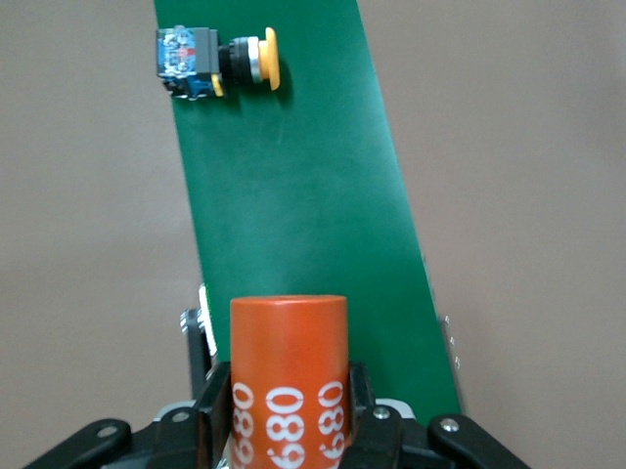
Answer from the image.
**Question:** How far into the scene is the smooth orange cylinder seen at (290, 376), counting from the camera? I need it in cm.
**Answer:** approximately 12.4 cm

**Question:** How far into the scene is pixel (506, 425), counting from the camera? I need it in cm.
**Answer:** approximately 31.3 cm

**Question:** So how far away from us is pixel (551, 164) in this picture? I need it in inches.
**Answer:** approximately 13.7 in

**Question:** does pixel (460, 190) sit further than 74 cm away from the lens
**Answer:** no

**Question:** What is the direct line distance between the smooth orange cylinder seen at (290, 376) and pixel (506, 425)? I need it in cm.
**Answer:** approximately 27.5 cm

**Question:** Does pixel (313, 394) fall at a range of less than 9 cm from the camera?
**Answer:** no

